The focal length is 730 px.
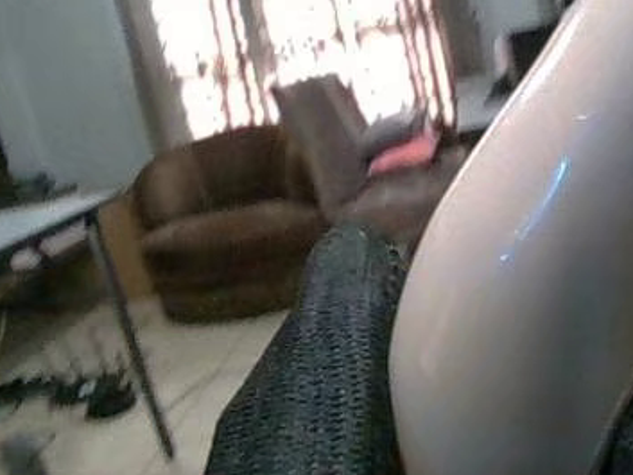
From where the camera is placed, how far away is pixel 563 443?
0.06m

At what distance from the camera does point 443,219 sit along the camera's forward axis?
0.07 meters

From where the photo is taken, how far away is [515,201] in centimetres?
6.2

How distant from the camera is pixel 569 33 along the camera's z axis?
0.213ft

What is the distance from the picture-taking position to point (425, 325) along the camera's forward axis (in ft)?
0.22
